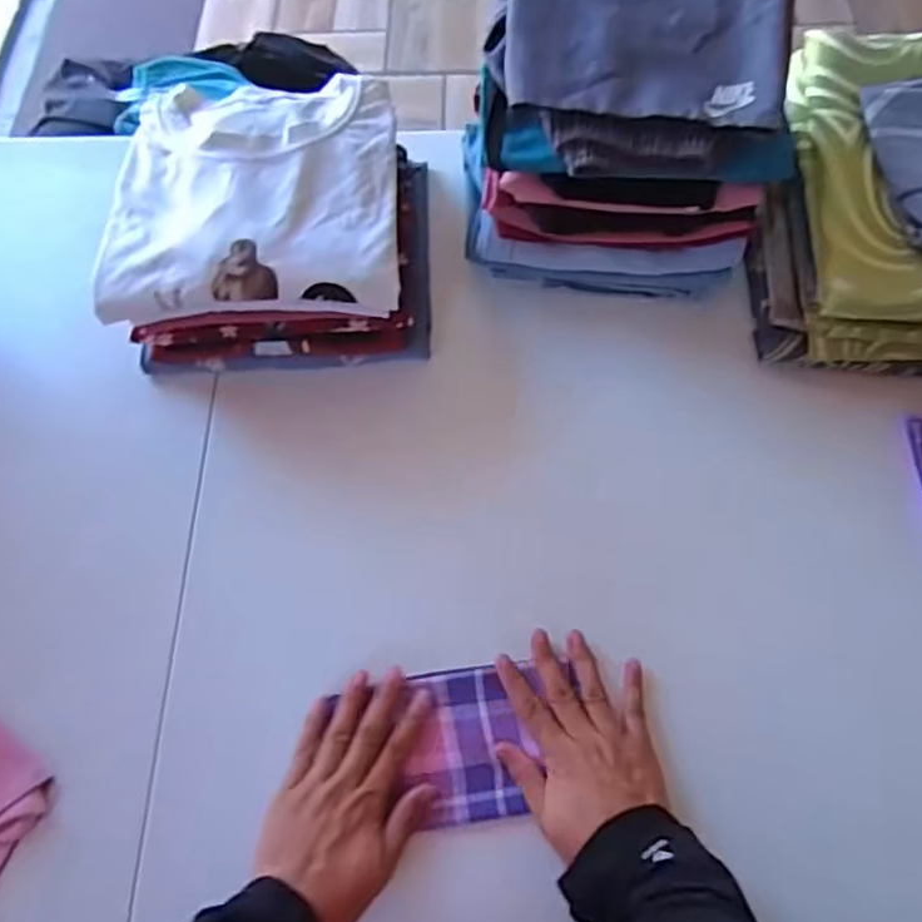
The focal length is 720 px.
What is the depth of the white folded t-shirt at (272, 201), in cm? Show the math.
Opposite edges: (97, 255), (398, 255)
Physical span ≈ 24.5 cm
Apparent span = 398 - 97 = 301 px
Depth = focal length · physical span / apparent span = 720 · 24.5 / 301 = 58.6 cm
